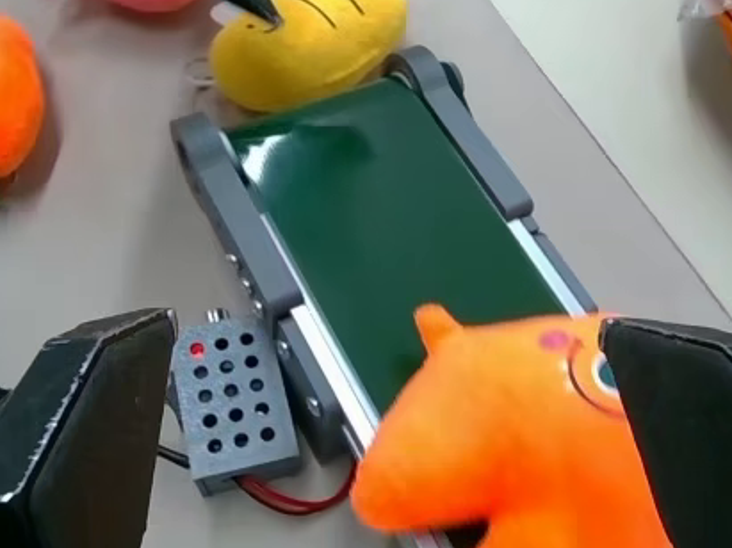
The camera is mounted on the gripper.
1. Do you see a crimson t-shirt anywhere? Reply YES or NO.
NO.
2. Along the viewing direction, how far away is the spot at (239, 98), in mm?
Approx. 335 mm.
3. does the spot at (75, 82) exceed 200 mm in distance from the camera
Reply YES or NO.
YES.
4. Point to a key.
Not in view.
